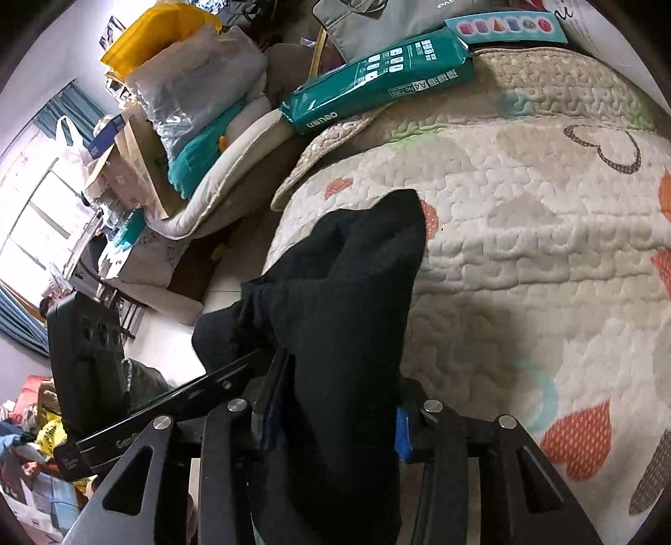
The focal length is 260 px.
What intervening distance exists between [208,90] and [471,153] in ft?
1.99

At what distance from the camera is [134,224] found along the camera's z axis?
0.83 m

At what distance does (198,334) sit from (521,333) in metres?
0.23

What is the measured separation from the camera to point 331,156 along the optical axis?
38.6cm

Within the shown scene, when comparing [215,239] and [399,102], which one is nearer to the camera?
[399,102]

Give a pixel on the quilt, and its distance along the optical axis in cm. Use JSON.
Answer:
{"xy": [524, 252], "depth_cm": 15.4}

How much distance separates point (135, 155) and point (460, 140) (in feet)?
2.55

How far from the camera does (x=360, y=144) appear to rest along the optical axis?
36.4 centimetres

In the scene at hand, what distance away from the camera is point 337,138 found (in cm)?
35.8

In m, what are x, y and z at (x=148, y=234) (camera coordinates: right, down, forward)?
(-0.790, -0.232, 0.893)

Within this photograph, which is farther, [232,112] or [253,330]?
[232,112]

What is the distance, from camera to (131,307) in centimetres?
169.6

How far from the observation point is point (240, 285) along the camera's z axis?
1017 millimetres

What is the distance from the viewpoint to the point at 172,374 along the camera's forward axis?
101.7 cm

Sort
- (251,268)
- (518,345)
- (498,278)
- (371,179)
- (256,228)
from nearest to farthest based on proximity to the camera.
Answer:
(518,345), (498,278), (371,179), (251,268), (256,228)

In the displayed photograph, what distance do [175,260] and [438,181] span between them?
3.693 ft

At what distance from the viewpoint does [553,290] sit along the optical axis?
142mm

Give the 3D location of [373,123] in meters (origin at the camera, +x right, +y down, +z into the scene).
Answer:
(0.065, -0.258, 0.341)
